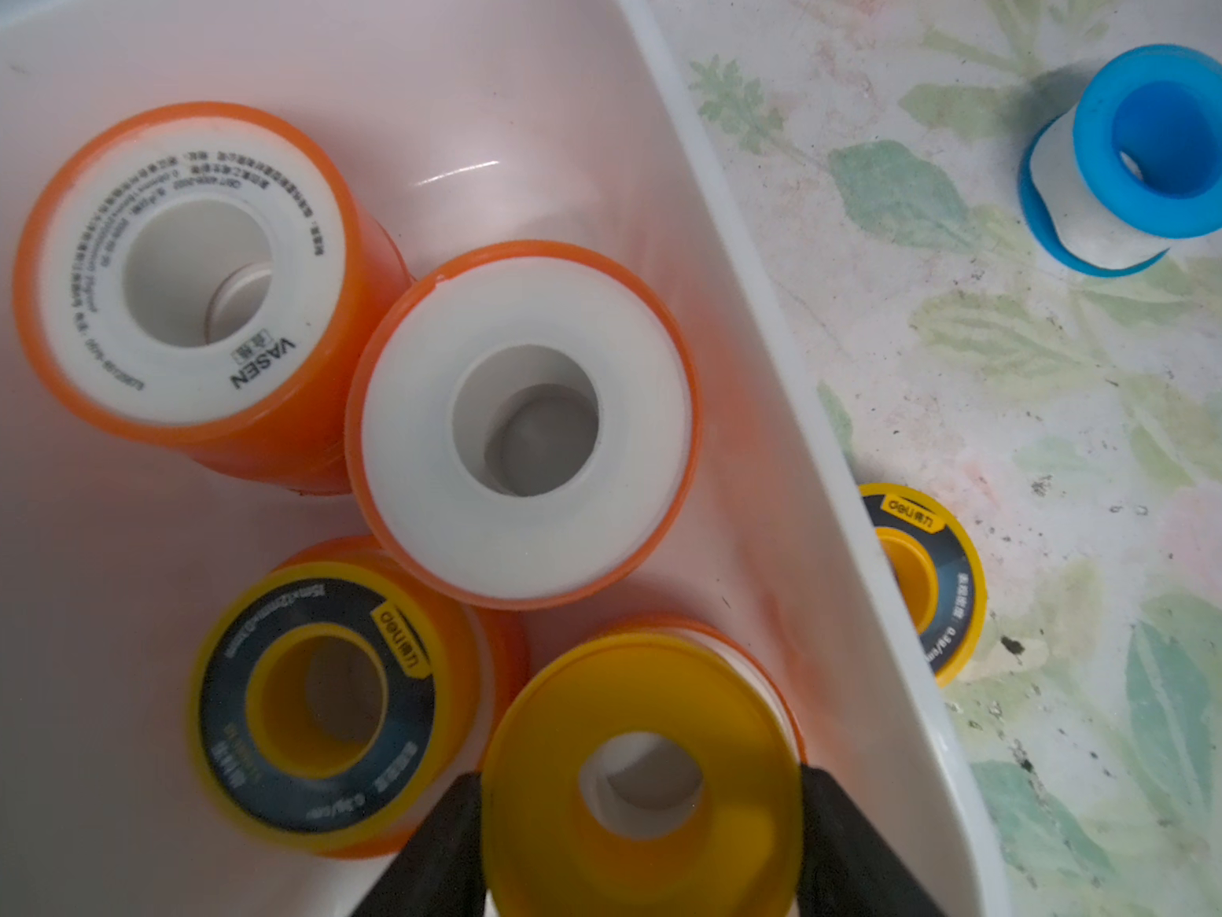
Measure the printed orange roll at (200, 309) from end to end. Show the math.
Physical size ~ 6.8 cm
Endpoints: (160, 445), (259, 111)
Apparent size = sqrt((259 - 160)**2 + (445 - 111)**2) = 348 px
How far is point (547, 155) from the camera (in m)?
0.161
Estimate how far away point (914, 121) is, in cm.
17.2
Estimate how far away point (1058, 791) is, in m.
0.153
